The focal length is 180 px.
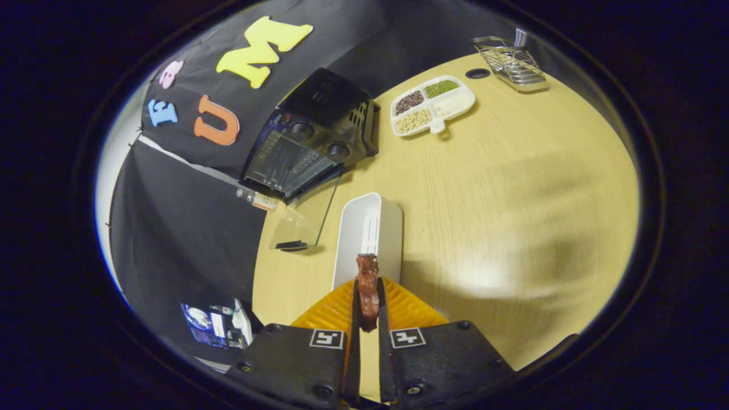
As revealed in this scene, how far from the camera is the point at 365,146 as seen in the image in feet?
1.002

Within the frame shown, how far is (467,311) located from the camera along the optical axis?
0.118m

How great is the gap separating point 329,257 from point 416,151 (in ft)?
0.790

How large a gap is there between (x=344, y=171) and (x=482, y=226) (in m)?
0.305

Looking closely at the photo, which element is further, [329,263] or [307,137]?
[329,263]

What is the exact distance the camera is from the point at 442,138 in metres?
0.232

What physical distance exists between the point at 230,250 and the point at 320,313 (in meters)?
0.998

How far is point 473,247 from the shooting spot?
0.147m

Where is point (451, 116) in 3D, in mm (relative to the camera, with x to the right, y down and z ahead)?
(118, -151, 214)

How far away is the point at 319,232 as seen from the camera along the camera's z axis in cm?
35.2

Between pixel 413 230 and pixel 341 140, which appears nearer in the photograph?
pixel 413 230

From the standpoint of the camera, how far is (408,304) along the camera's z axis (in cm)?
9.5

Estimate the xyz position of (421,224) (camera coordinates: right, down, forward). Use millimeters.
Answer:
(59, 22, 202)

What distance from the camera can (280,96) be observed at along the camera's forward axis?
471 millimetres

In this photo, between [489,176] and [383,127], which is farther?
[383,127]

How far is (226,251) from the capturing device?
72.6 centimetres

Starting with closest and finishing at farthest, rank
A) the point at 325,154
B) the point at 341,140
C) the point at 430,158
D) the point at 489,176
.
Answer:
the point at 489,176, the point at 430,158, the point at 341,140, the point at 325,154

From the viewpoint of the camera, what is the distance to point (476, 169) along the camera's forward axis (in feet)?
0.585

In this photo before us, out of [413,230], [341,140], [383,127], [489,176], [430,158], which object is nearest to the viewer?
[489,176]

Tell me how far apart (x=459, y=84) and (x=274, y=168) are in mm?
523

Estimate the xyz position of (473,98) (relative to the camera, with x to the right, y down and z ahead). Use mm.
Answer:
(154, -186, 190)

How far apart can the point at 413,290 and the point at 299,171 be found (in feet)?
1.429

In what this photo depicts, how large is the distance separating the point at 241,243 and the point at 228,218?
172 mm
